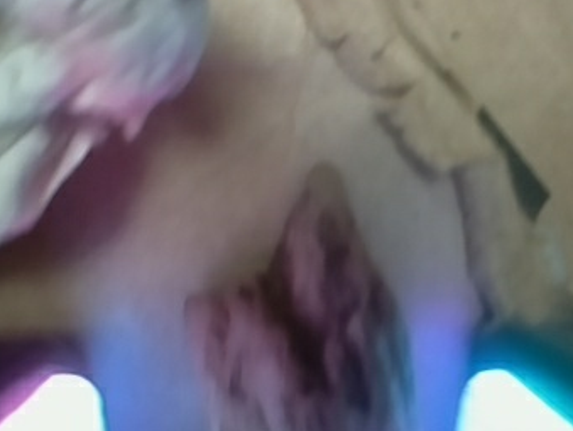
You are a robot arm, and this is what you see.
camera depth of pixel (x=286, y=343) = 62 millimeters
pixel (x=501, y=134) distance from viewpoint = 63 millimeters
camera depth of pixel (x=553, y=48) = 62 millimeters
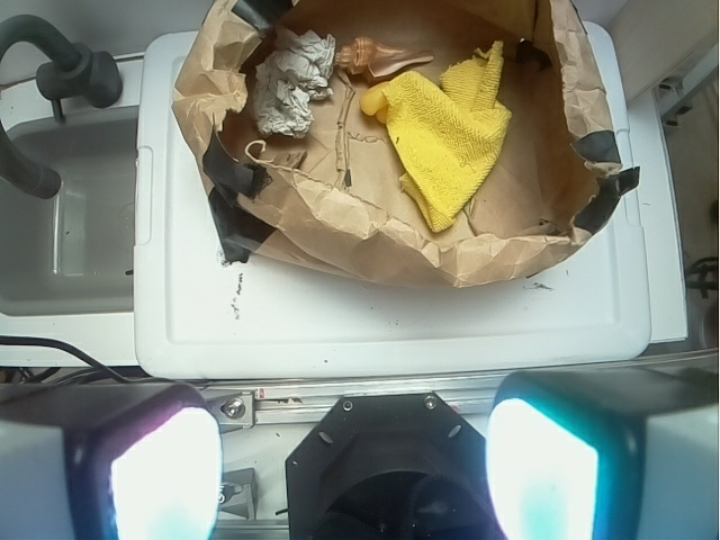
camera depth of pixel (x=99, y=19) = 294 millimeters
pixel (x=254, y=336) distance from viewpoint = 296 millimeters
camera depth of pixel (x=307, y=407) = 290 millimeters
